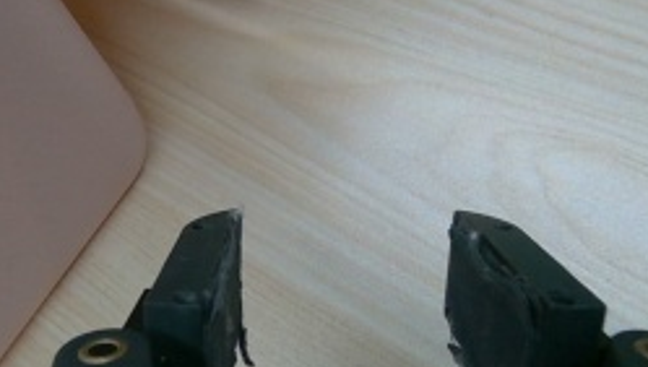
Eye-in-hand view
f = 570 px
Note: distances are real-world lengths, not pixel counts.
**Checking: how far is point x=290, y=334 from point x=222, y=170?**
Close to 0.06 meters.

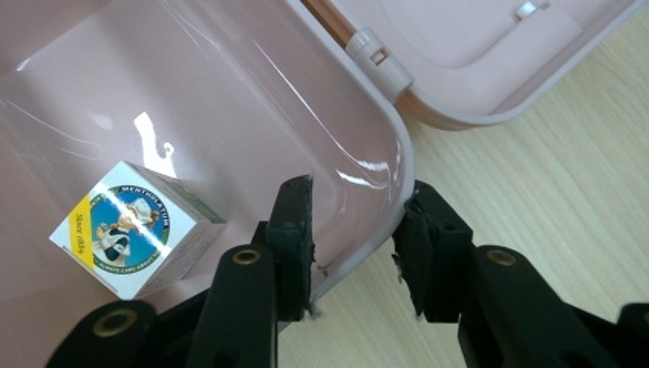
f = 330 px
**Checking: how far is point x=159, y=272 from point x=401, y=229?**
Close to 0.12 meters.

